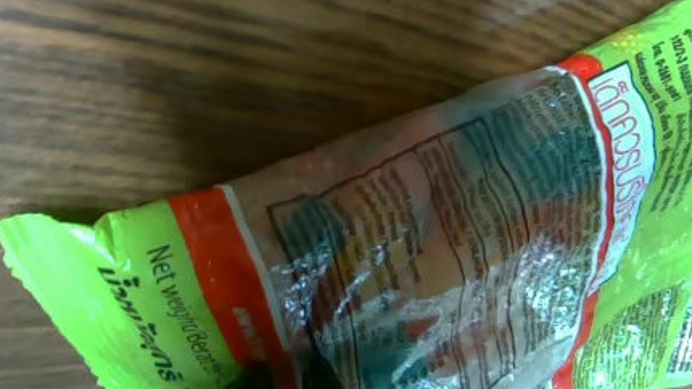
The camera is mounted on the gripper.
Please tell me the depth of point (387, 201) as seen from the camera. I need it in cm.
The depth is 8.8 cm.
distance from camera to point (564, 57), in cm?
Roughly 12.1 cm from the viewpoint.
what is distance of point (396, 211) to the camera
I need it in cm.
It's roughly 8.9 cm from the lens.
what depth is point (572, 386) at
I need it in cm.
It's about 13.3 cm away.
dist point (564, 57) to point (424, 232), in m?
Somewhere around 0.058 m.
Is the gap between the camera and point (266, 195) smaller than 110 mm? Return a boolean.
true
